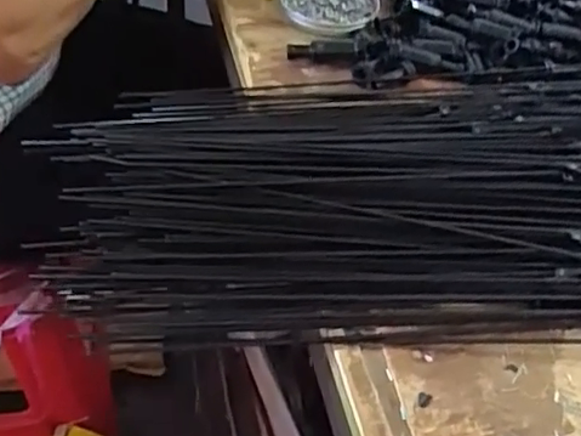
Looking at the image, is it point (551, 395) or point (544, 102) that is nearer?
point (551, 395)

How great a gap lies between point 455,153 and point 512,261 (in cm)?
8.1

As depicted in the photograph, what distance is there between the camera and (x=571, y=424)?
38.6 centimetres

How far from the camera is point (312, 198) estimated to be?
0.436m

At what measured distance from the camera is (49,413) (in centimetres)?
100.6

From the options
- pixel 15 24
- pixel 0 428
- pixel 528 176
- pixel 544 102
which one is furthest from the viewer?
pixel 0 428

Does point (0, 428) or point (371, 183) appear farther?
point (0, 428)

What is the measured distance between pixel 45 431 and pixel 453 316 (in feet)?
2.561

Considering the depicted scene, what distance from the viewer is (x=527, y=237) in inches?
16.92

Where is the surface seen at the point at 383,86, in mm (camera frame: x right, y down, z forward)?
(76, -106, 570)

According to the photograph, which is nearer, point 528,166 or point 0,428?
point 528,166

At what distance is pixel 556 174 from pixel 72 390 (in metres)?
0.802

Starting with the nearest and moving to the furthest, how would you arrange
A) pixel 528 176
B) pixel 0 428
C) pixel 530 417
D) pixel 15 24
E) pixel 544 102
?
pixel 530 417
pixel 528 176
pixel 544 102
pixel 15 24
pixel 0 428

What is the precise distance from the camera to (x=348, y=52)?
599mm

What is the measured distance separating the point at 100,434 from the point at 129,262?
2.269 ft

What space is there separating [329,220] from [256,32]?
261 millimetres

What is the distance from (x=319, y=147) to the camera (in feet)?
1.566

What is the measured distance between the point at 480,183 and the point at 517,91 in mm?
122

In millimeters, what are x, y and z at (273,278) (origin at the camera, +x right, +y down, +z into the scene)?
(-10, 36, 415)

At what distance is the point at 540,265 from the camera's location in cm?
42.2

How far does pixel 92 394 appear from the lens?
1023 millimetres

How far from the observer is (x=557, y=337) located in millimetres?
419

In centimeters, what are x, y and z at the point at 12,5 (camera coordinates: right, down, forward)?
(-22.4, -17.1, 57.2)
